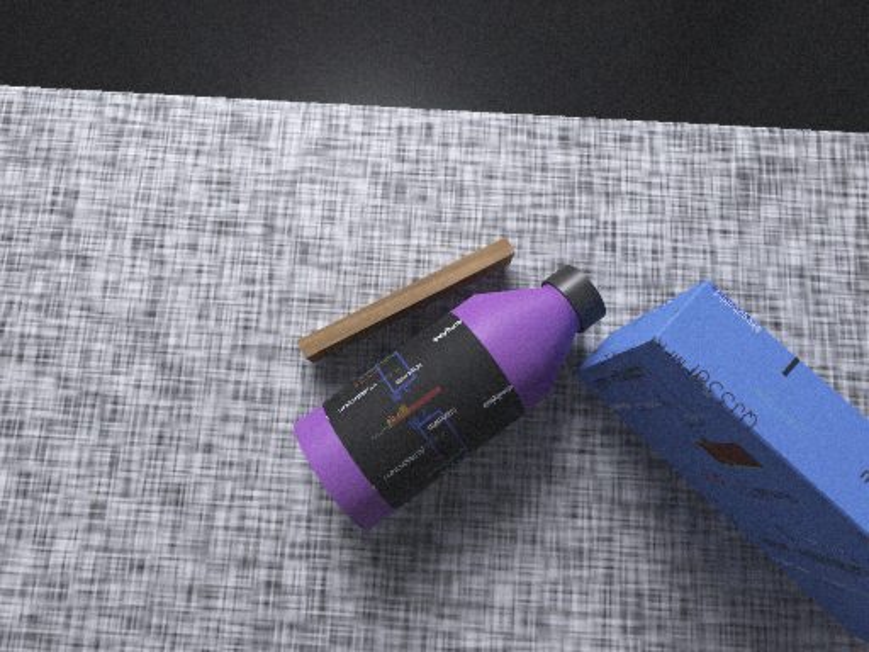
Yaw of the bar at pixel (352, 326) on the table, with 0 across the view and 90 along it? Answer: around 27°
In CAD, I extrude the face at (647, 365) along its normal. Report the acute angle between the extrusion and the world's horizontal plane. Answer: around 0°
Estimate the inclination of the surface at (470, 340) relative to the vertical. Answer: around 69°
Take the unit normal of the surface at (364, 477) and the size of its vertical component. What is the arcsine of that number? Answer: around 71°
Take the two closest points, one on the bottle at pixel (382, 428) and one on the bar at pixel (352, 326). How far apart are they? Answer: around 12 millimetres
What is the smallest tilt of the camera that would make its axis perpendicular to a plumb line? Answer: around 80°
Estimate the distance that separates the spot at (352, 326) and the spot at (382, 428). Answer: around 63 millimetres
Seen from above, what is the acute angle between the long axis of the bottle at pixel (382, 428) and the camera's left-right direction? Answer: around 36°
